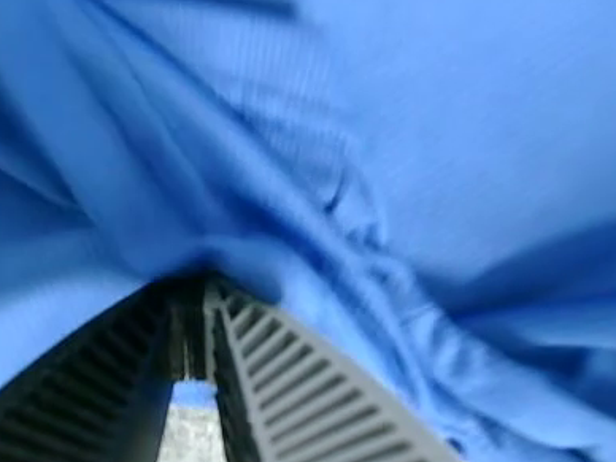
Compute the depth of the surface at [256, 335] in camera coordinates. Use centimeters. Leave out the unit.
10.3
Does the surface at [148, 183] appear deeper in the image than the surface at [61, 381]?
yes
Checking: how far is the surface at [478, 232] from my camera right now (centimeters)? Leave out the unit.
12.8
What distance is the surface at [535, 21] from the camera at (centimeters)? Leave out the unit.
11.3
